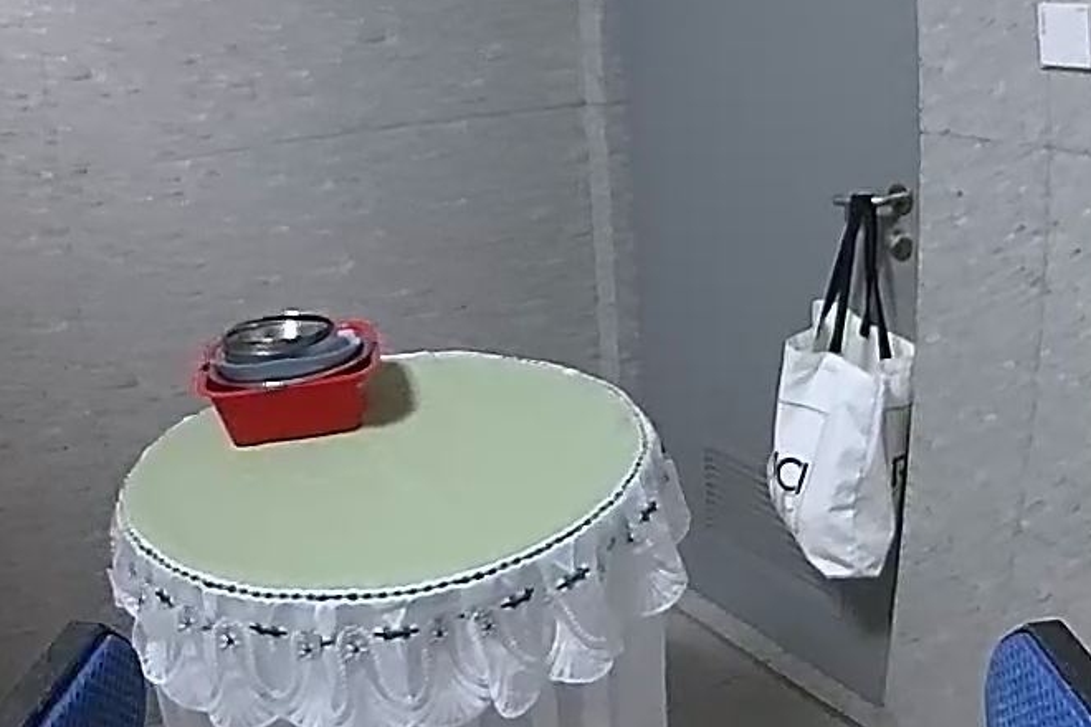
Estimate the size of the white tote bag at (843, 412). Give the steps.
Physical size ≈ 64.6 cm
Edges: (823, 575), (870, 199)
Size in the image = sqrt((870 - 823)^2 + (575 - 199)^2) = 379 px
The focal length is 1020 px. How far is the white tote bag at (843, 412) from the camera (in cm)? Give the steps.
Depth = focal length * physical size / size in the image = 1020 * 64.6 / 379 = 173.9 cm
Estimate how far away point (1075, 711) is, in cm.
8.9
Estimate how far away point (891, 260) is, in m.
1.651
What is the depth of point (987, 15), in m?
1.327
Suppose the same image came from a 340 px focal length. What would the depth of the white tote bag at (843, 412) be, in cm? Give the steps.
Depth = focal length * physical size / size in the image = 340 * 64.6 / 379 = 58.0 cm
